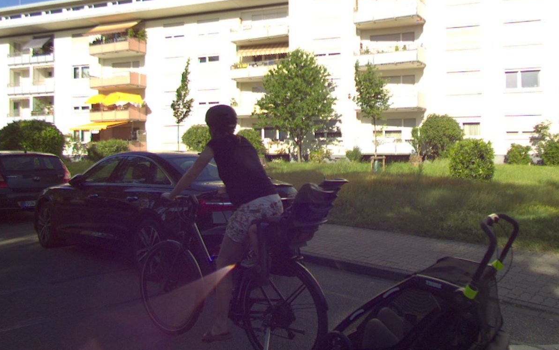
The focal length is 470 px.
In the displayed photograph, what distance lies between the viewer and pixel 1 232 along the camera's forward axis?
9.72 m

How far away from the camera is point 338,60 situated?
31397mm

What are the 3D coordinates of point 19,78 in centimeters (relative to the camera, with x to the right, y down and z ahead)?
(-2526, -924, 4698)

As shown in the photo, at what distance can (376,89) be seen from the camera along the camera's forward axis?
742 inches

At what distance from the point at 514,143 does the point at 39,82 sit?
137 feet

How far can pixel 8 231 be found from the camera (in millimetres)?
9745

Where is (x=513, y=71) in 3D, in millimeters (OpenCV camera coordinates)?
(14062, -5994, 26838)

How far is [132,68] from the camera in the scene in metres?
40.7

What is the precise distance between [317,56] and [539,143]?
15014 millimetres

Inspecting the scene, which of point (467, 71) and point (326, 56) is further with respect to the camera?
point (326, 56)

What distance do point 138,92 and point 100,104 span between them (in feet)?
11.8

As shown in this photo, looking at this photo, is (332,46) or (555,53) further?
(332,46)

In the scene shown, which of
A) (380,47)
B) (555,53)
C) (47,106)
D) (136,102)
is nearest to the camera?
(555,53)

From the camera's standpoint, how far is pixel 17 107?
46332mm

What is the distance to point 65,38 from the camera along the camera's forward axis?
4325 centimetres

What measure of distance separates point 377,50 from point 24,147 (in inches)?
855

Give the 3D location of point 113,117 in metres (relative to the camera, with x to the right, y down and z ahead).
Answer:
(-13.65, -4.70, 39.51)

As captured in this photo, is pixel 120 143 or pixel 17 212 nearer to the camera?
pixel 17 212

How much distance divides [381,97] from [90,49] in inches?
1278

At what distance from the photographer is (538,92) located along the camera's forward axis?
26.4 meters

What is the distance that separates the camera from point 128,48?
126 ft

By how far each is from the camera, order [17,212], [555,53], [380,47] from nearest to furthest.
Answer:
[17,212]
[555,53]
[380,47]

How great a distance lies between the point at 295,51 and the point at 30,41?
27372mm
